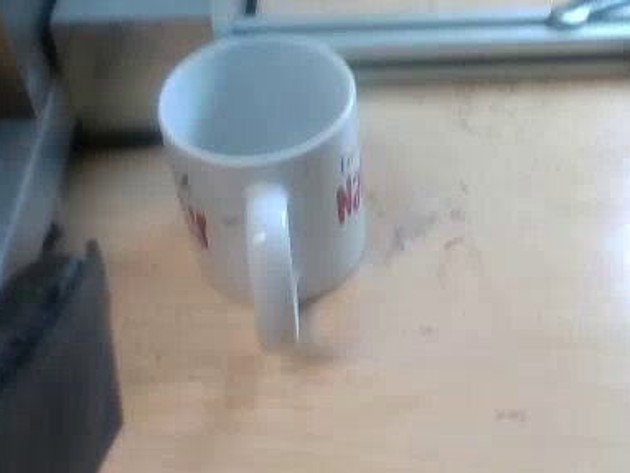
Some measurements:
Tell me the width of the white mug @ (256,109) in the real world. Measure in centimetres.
7.5 cm
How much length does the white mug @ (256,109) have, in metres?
0.136 m
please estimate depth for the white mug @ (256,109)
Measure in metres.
0.464 m
